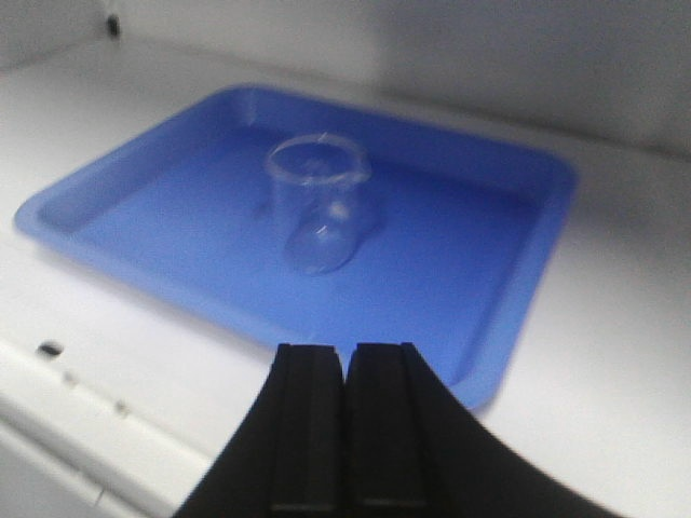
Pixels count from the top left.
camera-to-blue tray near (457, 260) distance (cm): 37.0
